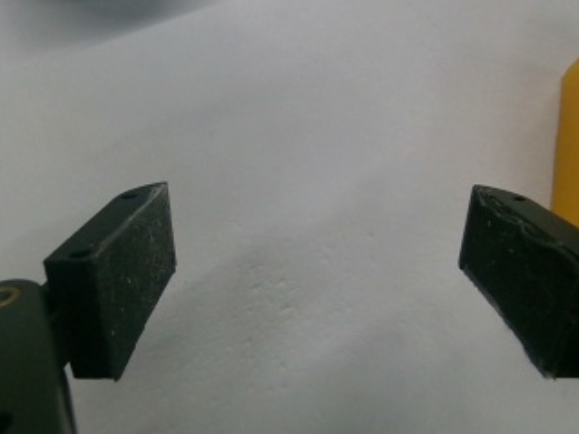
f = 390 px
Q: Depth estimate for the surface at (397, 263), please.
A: Its depth is about 143 millimetres.
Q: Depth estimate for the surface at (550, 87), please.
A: Its depth is about 187 millimetres.
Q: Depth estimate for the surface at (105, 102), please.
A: Its depth is about 160 millimetres.
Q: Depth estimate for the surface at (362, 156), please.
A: Its depth is about 160 millimetres.
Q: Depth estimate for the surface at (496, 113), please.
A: Its depth is about 177 millimetres.
